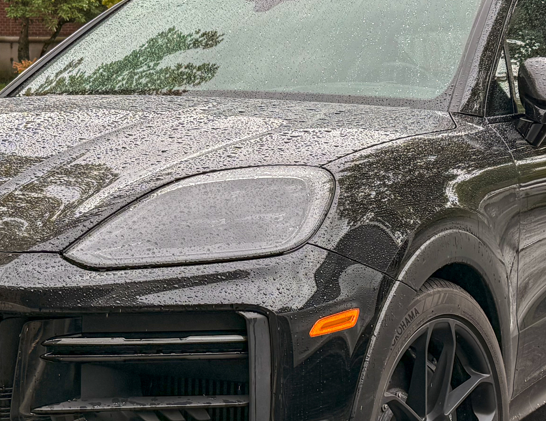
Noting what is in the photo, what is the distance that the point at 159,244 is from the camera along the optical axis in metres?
2.71

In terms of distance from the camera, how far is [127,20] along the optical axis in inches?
186

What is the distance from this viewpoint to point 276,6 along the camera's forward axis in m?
4.34

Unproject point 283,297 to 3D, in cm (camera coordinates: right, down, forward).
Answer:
(2, 19, 265)

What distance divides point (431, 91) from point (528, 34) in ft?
2.30

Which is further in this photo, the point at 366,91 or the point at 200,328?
the point at 366,91

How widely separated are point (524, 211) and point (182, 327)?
1.51 metres

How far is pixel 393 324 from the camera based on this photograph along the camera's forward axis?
296 cm

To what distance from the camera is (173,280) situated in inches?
103

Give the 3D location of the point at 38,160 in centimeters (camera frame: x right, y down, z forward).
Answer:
(-60, -13, 312)

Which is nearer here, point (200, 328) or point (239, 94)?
point (200, 328)

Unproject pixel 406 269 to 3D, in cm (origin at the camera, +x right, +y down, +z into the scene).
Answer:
(33, 15, 303)

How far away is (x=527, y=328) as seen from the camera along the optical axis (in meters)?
3.84

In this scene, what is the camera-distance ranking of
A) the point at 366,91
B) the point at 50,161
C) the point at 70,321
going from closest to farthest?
1. the point at 70,321
2. the point at 50,161
3. the point at 366,91

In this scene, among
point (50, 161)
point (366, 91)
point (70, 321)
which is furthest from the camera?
point (366, 91)

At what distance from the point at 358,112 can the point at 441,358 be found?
755 millimetres

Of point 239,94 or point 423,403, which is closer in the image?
point 423,403

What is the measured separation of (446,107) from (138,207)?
4.09 feet

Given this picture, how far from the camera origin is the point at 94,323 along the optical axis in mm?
2589

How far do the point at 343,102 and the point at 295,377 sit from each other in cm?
129

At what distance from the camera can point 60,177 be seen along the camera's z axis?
3.00 metres

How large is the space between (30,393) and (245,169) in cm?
80

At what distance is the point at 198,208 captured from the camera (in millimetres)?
2824
